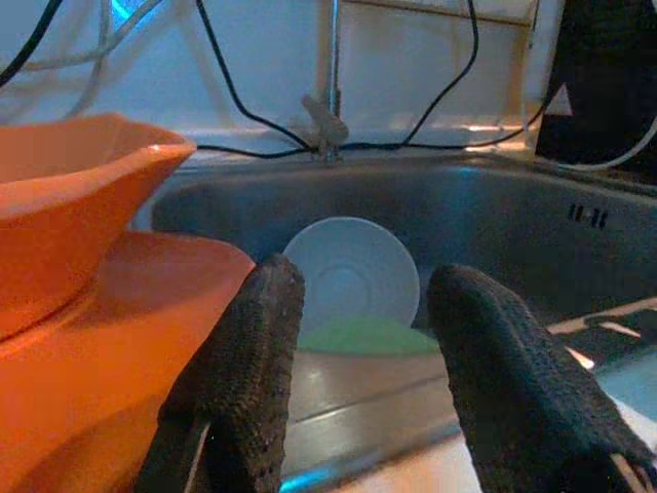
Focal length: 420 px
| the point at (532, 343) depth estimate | 7 centimetres |
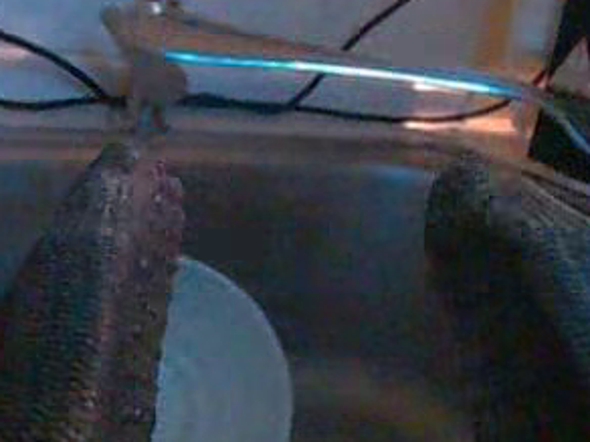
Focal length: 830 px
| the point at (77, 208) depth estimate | 8 centimetres |
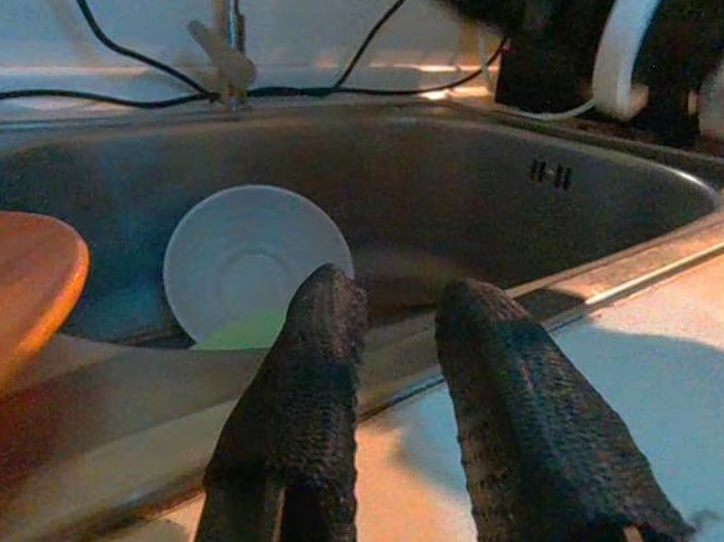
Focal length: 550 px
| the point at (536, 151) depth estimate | 52 centimetres |
